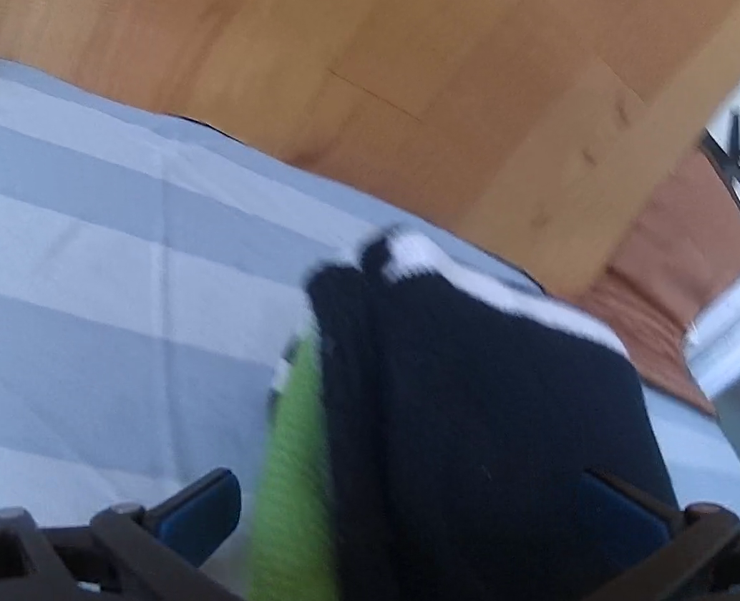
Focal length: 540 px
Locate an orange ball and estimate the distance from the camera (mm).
Orange ball not found
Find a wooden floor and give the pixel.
(401, 38)
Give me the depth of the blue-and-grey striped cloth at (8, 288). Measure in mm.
163
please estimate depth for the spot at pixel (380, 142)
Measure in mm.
412
